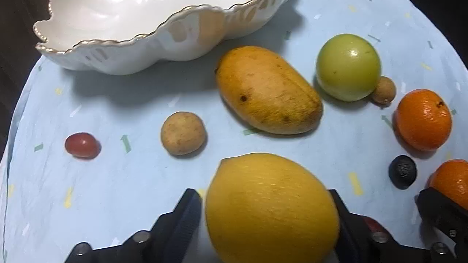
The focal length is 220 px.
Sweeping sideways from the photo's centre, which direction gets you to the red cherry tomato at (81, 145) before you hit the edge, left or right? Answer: left
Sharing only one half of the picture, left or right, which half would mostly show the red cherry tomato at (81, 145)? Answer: left
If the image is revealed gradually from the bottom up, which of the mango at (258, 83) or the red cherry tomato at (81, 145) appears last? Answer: the mango
